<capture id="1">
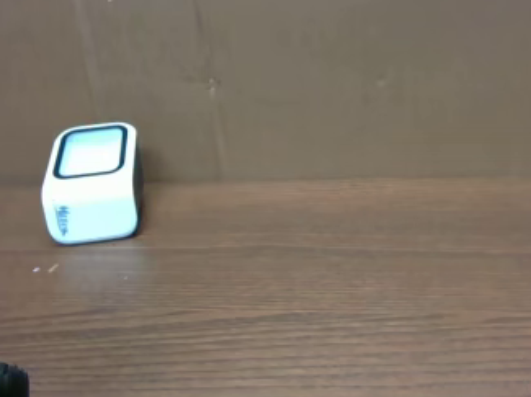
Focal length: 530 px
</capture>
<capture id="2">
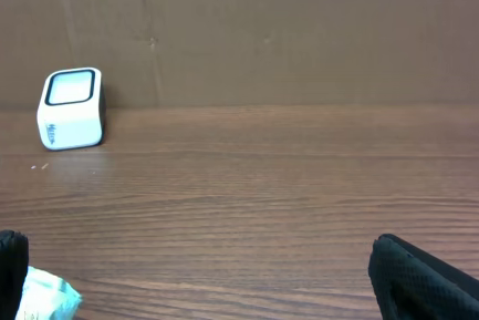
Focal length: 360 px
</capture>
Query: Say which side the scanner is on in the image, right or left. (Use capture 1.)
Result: left
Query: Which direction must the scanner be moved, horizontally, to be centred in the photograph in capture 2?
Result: right
